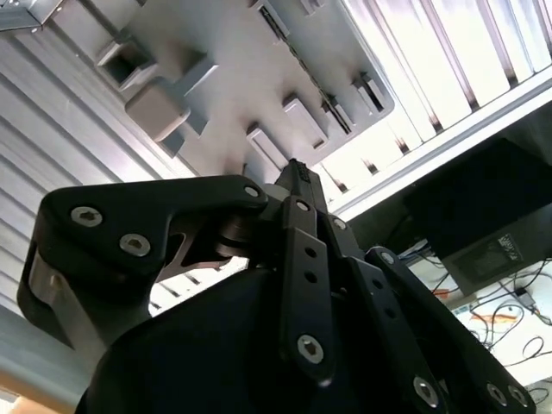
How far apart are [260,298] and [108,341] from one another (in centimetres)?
3.3

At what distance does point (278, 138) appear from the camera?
355 millimetres

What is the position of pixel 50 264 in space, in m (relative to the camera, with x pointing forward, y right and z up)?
(0.075, -0.050, -0.013)

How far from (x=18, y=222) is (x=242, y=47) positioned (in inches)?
13.81

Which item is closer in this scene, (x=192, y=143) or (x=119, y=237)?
(x=119, y=237)

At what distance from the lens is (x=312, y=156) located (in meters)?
0.367

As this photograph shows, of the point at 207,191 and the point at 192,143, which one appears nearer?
the point at 207,191

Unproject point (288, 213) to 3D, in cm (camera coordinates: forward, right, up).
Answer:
(11.4, 0.4, -0.3)

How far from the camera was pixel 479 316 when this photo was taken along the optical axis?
1.477 m

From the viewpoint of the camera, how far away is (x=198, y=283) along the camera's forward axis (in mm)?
476

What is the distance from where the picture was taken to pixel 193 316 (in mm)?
69

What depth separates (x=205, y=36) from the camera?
307 millimetres

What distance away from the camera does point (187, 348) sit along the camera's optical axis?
62 mm

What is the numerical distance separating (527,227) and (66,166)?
3.682 ft

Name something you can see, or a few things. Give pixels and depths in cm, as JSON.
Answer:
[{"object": "fixture plate", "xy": [234, 70], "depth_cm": 32.1}]

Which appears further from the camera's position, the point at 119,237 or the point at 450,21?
the point at 450,21

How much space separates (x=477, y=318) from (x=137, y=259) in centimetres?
175.3

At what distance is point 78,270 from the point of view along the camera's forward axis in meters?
0.072
